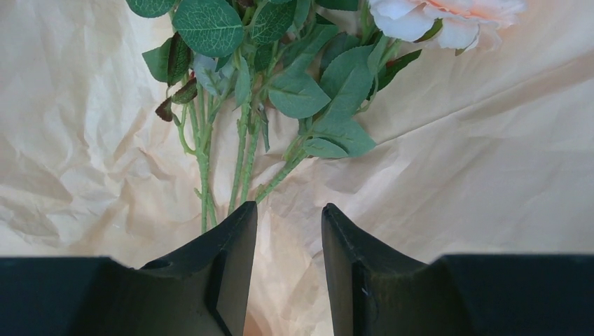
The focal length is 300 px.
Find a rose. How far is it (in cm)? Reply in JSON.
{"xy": [473, 17], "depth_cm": 12.6}
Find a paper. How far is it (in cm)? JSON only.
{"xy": [473, 180], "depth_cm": 17.1}
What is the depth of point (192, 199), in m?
0.305
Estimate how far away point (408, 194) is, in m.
0.200
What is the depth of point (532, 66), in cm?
15.3
